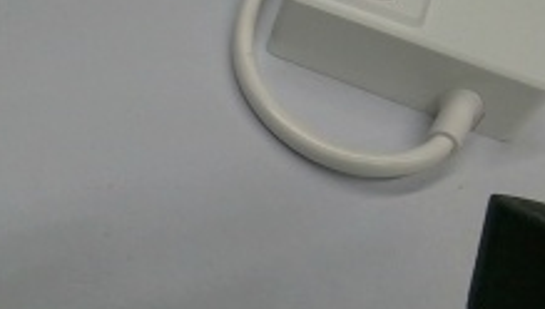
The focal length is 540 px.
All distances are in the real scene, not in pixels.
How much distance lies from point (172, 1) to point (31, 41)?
0.05 meters

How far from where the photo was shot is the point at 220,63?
0.620ft

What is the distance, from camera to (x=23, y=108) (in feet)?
0.53

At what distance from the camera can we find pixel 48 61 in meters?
0.17

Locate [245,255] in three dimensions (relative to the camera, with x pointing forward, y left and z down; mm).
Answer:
(148, 8, 28)

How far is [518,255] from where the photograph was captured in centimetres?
9.1

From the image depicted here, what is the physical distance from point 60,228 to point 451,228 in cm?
11.3

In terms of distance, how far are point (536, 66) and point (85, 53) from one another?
141 millimetres

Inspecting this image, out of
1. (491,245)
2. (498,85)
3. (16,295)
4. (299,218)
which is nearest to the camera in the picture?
(491,245)

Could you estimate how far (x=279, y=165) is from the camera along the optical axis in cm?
16.9

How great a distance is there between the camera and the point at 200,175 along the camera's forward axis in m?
0.16

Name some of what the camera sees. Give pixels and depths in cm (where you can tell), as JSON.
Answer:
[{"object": "strip", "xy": [446, 11], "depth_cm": 19.0}, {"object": "short white cord", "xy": [309, 135]}]

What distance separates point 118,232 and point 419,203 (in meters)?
0.09

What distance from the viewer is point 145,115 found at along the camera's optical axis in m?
0.17

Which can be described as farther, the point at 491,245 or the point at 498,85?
the point at 498,85

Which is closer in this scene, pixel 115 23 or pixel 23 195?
pixel 23 195

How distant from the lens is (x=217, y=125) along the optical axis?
17.3cm

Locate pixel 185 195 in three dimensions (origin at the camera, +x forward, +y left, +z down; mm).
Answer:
(155, 25, 12)
